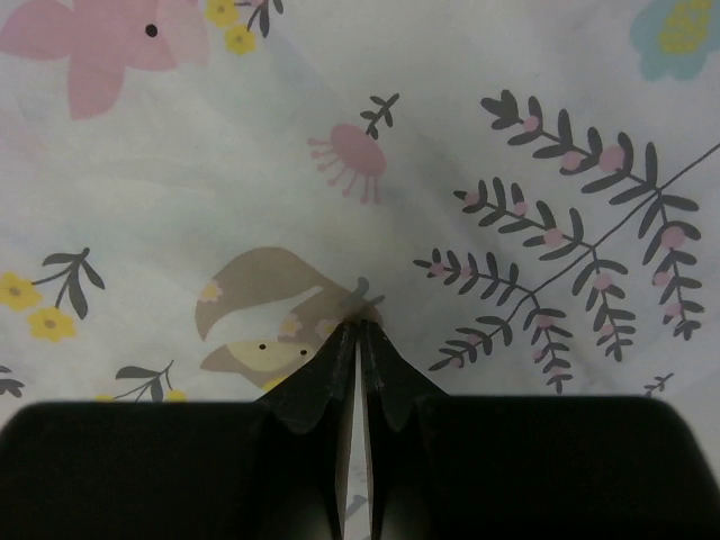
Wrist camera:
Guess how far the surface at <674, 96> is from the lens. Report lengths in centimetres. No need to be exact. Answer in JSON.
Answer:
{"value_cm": 12}
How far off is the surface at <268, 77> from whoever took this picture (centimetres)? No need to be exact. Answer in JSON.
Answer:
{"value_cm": 11}
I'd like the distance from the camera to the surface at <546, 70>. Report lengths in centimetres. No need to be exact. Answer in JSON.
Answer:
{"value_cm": 12}
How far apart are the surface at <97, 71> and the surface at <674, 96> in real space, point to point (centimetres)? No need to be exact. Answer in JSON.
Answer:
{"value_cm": 15}
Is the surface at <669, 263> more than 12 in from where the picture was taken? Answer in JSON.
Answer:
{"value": false}
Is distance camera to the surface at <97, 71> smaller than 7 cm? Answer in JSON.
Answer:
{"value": false}
